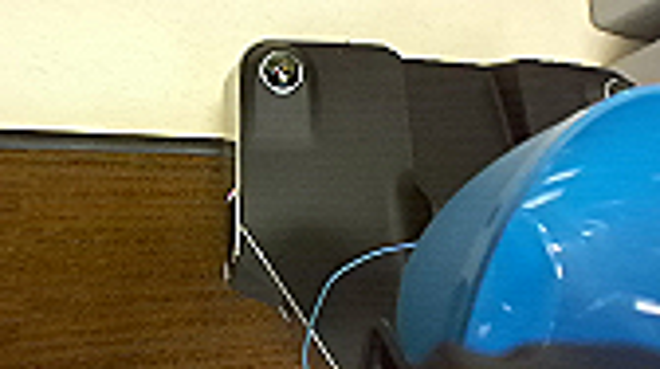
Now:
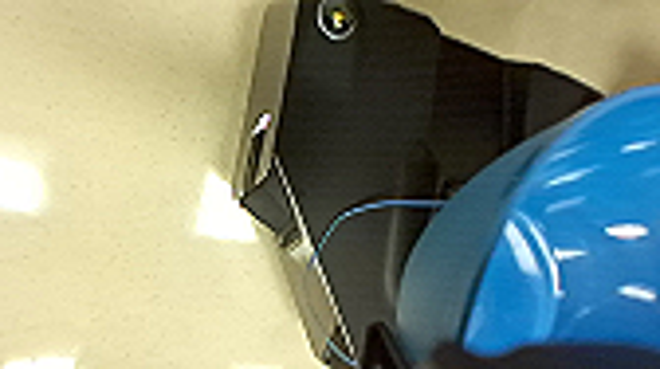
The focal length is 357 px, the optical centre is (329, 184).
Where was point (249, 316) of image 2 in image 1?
out of view
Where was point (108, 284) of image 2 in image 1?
out of view
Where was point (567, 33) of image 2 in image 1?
[556, 18]
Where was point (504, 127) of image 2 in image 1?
[505, 132]
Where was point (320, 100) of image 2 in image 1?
[281, 156]
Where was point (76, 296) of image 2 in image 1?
out of view
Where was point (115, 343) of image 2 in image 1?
out of view
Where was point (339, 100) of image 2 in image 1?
[303, 151]
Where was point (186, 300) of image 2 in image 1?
out of view
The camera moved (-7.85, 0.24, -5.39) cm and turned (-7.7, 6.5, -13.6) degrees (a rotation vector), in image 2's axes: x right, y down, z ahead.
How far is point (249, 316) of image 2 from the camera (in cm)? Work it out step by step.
Match in image 1: out of view, so can't triangulate
Estimated depth ≈ 79.5 cm
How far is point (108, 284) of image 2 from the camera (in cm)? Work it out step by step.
Match in image 1: out of view, so can't triangulate
Estimated depth ≈ 71.3 cm
